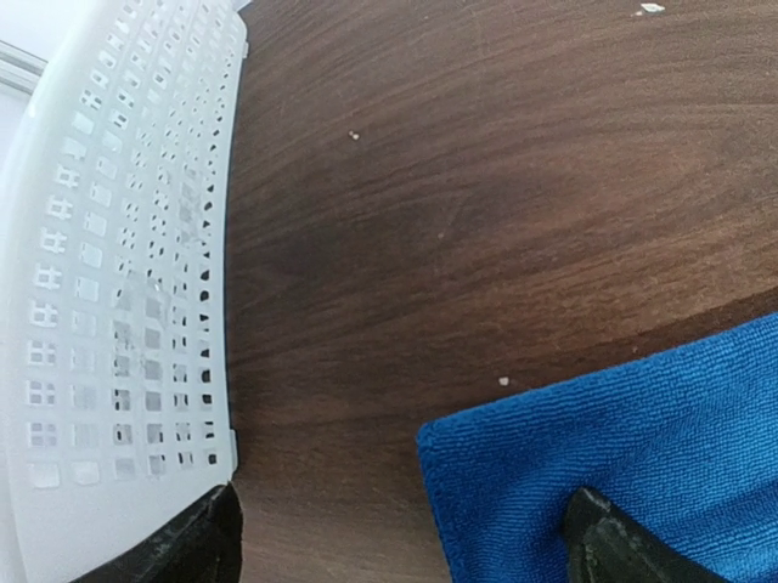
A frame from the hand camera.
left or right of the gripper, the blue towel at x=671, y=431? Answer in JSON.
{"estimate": "right"}

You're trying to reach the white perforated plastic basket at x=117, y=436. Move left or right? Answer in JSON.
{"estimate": "left"}

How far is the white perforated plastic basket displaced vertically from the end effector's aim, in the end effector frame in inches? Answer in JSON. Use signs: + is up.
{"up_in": 0.3}

